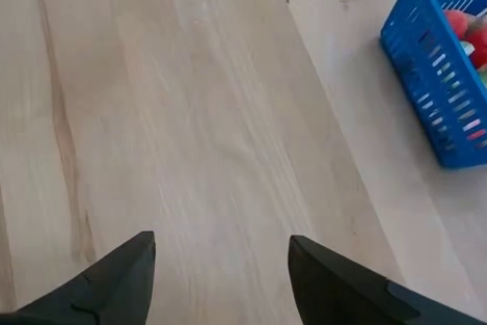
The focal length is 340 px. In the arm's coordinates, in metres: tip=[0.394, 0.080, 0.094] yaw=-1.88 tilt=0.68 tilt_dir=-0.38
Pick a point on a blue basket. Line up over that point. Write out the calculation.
Blue basket: pixel (472, 141)
Spot straight below the gripper: (201, 270)
Offset right in the image: about 0.175 m
Offset up in the image: about 0.080 m
Image right, in the arm's axes = (cos(yaw), sin(yaw)) = (cos(-1.88), sin(-1.88)) = (-0.304, -0.953)
Image up, in the arm's axes = (-sin(yaw), cos(yaw)) = (0.953, -0.304)
Move = offset right * image right + offset up * image up = 0.175 * (-0.304, -0.953) + 0.080 * (0.953, -0.304) = (0.023, -0.191) m
Goal = tip + move = (0.394, 0.080) + (0.023, -0.191) = (0.417, -0.111) m
Distance to move = sqrt(0.023^2 + (-0.191)^2) = 0.192 m
Already lined up (within 0.02 m)? 0.192 >= 0.02, so no
